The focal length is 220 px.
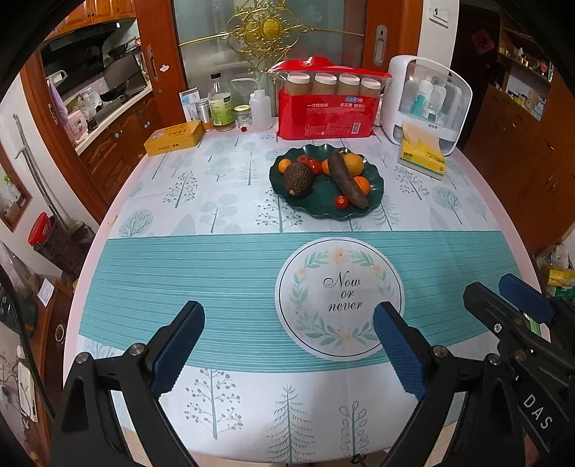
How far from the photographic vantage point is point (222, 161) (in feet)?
1.707

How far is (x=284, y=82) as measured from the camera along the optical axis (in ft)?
1.381

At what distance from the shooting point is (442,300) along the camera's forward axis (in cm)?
30.0

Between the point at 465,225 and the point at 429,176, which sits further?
the point at 429,176

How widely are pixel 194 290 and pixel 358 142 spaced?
565 mm

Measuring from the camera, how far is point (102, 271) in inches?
13.45

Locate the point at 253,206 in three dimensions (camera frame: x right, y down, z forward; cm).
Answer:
(-6.3, -7.1, 42.3)

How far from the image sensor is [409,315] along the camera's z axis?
292 millimetres

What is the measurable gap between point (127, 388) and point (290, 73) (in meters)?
0.576

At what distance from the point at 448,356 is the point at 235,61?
0.821 m

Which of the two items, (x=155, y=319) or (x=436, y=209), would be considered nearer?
(x=155, y=319)

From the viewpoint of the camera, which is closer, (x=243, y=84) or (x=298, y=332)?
(x=298, y=332)

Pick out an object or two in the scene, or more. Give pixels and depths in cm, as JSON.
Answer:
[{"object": "yellow tissue pack", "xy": [422, 153], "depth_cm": 45.9}, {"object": "yellow tin", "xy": [173, 138], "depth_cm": 54.4}, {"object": "long brown cucumber-like fruit", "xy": [347, 180], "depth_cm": 38.2}, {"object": "dark green scalloped plate", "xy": [325, 206], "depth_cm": 41.4}, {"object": "dark avocado", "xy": [297, 180], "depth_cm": 39.1}, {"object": "white storage box", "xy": [428, 100], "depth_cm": 47.2}]

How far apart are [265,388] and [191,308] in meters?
0.213

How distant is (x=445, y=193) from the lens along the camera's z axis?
1.480 ft

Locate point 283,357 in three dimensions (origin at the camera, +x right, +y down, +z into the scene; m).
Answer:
(-0.004, 0.153, 0.267)

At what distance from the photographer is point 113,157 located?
3.592 ft

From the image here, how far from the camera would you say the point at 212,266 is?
34.9 cm
